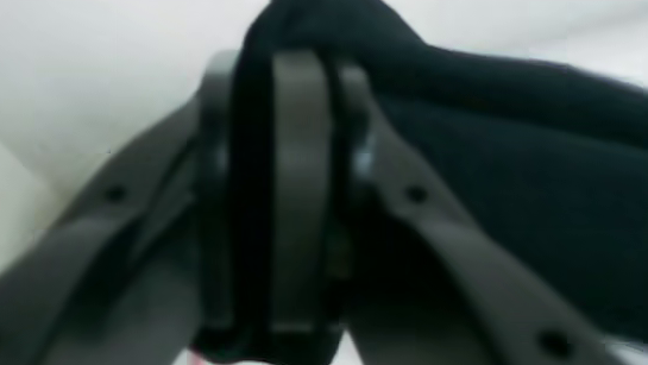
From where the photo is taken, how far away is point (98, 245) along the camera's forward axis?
2.96 inches

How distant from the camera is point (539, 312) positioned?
0.235 ft

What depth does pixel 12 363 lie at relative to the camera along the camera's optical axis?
0.196 feet

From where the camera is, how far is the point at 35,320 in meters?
0.065

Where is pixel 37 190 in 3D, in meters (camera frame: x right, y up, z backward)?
(-0.352, -0.010, -0.772)

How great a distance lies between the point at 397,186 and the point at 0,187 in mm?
743

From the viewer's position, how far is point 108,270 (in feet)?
0.249

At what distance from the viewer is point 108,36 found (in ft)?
2.037

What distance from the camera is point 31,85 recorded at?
2.230 feet

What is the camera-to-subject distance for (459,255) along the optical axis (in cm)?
7.9

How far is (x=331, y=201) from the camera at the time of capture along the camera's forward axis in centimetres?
9.9

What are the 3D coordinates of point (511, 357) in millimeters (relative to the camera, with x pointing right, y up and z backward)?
(18, -16, -64)

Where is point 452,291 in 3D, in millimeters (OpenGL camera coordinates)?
(14, -12, -75)
